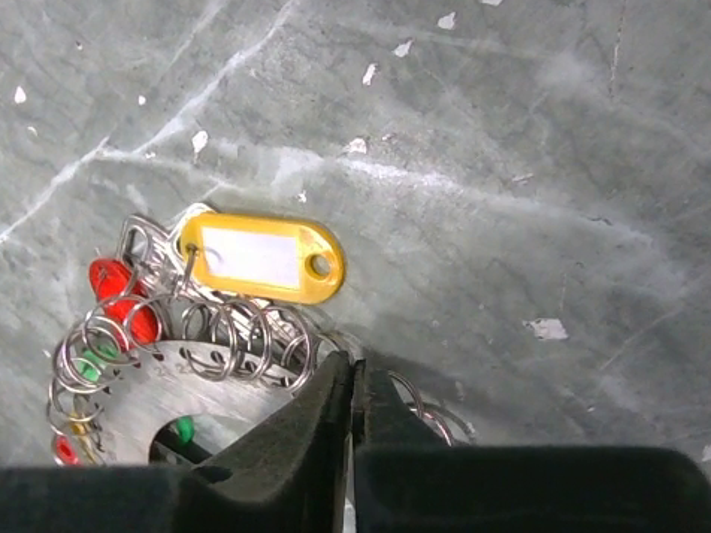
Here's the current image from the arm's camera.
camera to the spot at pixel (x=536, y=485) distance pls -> 39 mm.
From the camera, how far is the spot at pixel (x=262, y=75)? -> 138 mm.
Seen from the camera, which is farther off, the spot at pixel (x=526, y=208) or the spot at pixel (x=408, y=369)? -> The spot at pixel (x=408, y=369).
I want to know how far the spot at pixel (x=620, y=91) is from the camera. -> 105 mm.
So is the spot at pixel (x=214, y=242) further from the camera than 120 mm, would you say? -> Yes.
